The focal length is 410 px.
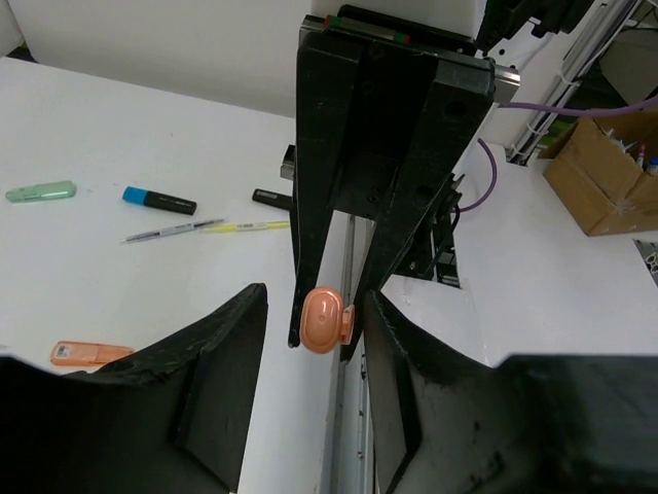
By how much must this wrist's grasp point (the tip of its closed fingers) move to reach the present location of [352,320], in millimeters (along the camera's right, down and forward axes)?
(15, 11, 9)

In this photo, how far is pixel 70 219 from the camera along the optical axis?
57.2cm

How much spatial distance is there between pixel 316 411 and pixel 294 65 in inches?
24.79

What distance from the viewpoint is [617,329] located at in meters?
0.634

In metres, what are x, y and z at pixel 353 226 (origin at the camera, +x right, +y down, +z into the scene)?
(0.039, -0.039, 0.663)

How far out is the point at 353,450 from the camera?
1.504 feet

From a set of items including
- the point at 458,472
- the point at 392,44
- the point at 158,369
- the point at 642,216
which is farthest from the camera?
the point at 642,216

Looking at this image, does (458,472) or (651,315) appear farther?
(651,315)

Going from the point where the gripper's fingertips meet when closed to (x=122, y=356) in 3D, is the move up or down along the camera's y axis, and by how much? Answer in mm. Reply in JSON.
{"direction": "down", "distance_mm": 106}

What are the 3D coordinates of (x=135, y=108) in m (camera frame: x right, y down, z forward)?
(-0.360, -0.263, 0.743)

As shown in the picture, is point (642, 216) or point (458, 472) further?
point (642, 216)

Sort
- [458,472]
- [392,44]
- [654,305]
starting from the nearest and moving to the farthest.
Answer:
1. [458,472]
2. [392,44]
3. [654,305]

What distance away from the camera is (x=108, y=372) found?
0.073 metres

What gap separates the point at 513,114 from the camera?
81.4 cm

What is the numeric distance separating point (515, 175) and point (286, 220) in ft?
1.658

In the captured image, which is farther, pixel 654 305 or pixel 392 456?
pixel 654 305

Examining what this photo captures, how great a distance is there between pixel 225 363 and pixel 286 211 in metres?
0.573

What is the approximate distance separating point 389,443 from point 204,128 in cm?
75.7

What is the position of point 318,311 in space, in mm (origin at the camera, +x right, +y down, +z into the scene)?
(-4, 21, 141)

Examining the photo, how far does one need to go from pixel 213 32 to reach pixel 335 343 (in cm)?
77.4

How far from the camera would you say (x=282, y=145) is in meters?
0.755

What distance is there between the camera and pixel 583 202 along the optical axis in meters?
0.755

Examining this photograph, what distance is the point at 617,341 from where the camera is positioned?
62.0 centimetres

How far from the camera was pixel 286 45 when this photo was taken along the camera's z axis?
0.752m

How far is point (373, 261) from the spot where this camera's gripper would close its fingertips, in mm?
33

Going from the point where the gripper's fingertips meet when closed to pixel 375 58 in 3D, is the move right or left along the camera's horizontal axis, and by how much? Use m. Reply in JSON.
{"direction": "right", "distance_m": 0.022}

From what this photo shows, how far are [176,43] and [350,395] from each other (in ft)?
2.347
